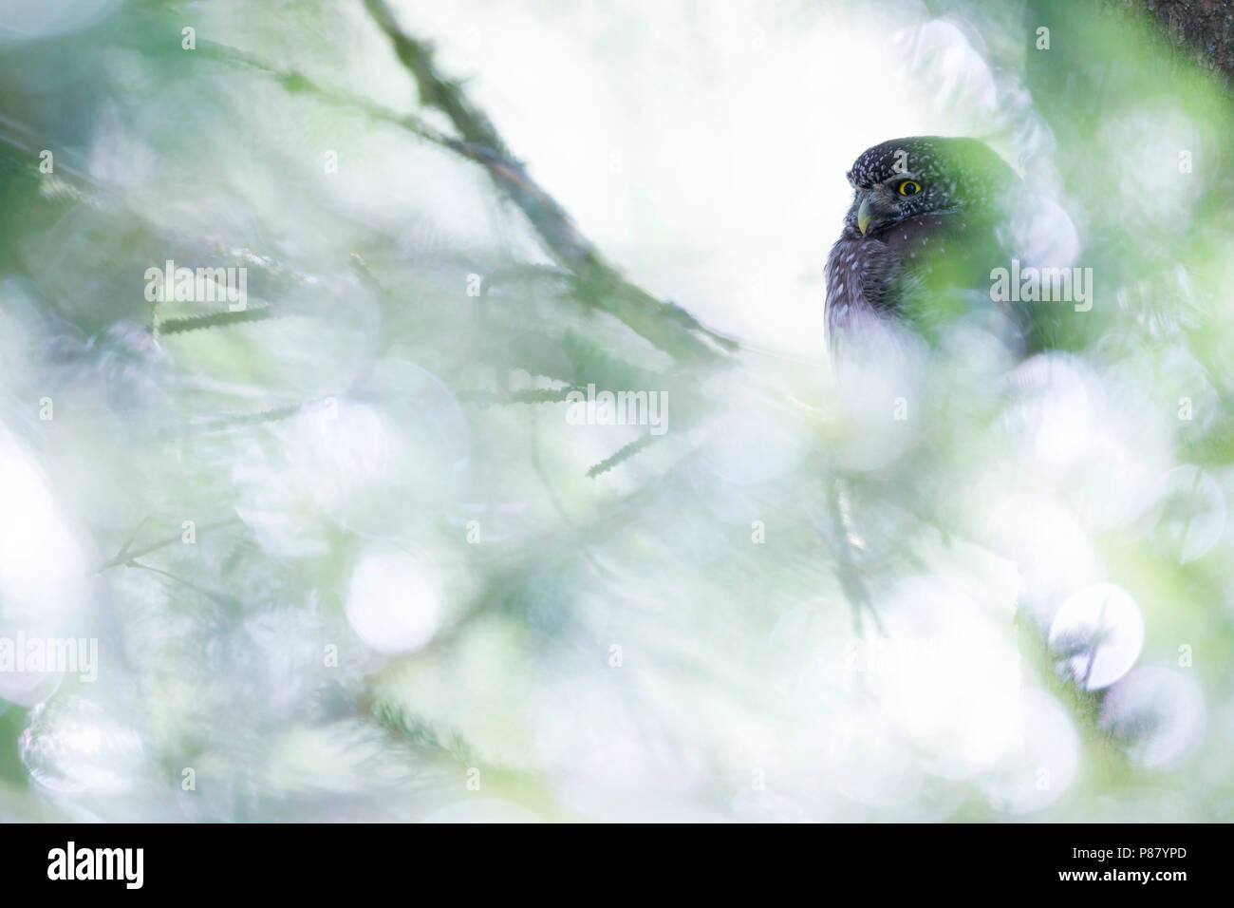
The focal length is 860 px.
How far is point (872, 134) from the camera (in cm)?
29.7
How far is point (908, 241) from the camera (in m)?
0.313
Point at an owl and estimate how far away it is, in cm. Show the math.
Pixel: (917, 235)
Edge pixels: (833, 353), (983, 146)
Size in pixels = sqrt((983 - 833)^2 + (353 - 146)^2) = 256 px
Actual size: about 9.0 cm
Depth = focal length * actual size / size in pixels = 860 * 9.0 / 256 = 30.2 cm
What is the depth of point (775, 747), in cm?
27.8
